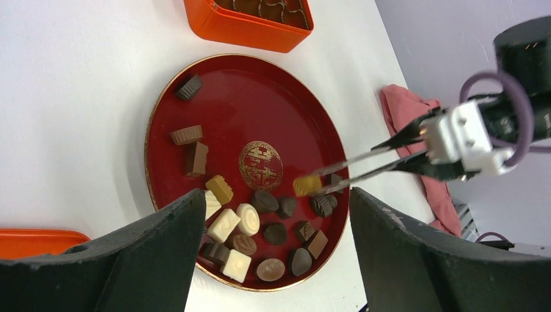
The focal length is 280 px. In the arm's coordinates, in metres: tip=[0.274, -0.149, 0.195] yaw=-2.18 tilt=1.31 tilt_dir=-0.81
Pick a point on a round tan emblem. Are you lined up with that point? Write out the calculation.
Round tan emblem: pixel (260, 166)
Going straight down, the gripper lands at: (174, 227)
Error right in the picture ~ 0.102 m
Error up in the picture ~ 0.085 m
Picture right, in the arm's axes = (cos(yaw), sin(yaw)) = (cos(-2.18), sin(-2.18)) = (-0.572, -0.820)
Picture up, in the arm's axes = (-sin(yaw), cos(yaw)) = (0.820, -0.572)
Move = error right * picture right + error up * picture up = 0.102 * (-0.572, -0.820) + 0.085 * (0.820, -0.572) = (0.011, -0.132) m
Target = tip + move = (0.274, -0.149) + (0.011, -0.132) = (0.285, -0.281) m
Length of the move = sqrt(0.011**2 + (-0.132)**2) = 0.132 m
Lined up (within 0.02 m)? 0.132 >= 0.02, so no
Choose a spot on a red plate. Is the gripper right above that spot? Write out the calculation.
Red plate: pixel (255, 110)
Going straight down, the gripper lands at: (174, 227)
Error right in the picture ~ 0.092 m
Error up in the picture ~ 0.165 m
Picture right, in the arm's axes = (cos(yaw), sin(yaw)) = (cos(-2.18), sin(-2.18)) = (-0.572, -0.820)
Picture up, in the arm's axes = (-sin(yaw), cos(yaw)) = (0.820, -0.572)
Move = error right * picture right + error up * picture up = 0.092 * (-0.572, -0.820) + 0.165 * (0.820, -0.572) = (0.083, -0.170) m
Target = tip + move = (0.274, -0.149) + (0.083, -0.170) = (0.357, -0.319) m
Length of the move = sqrt(0.083**2 + (-0.170)**2) = 0.189 m
Lined up (within 0.02 m)? 0.189 >= 0.02, so no
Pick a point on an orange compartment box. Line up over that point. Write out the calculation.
Orange compartment box: pixel (226, 26)
Going straight down, the gripper lands at: (174, 227)
Error right in the picture ~ 0.025 m
Error up in the picture ~ 0.252 m
Picture right, in the arm's axes = (cos(yaw), sin(yaw)) = (cos(-2.18), sin(-2.18)) = (-0.572, -0.820)
Picture up, in the arm's axes = (-sin(yaw), cos(yaw)) = (0.820, -0.572)
Move = error right * picture right + error up * picture up = 0.025 * (-0.572, -0.820) + 0.252 * (0.820, -0.572) = (0.192, -0.165) m
Target = tip + move = (0.274, -0.149) + (0.192, -0.165) = (0.466, -0.314) m
Length of the move = sqrt(0.192**2 + (-0.165)**2) = 0.253 m
Lined up before the move (within 0.02 m)? 0.253 >= 0.02, so no
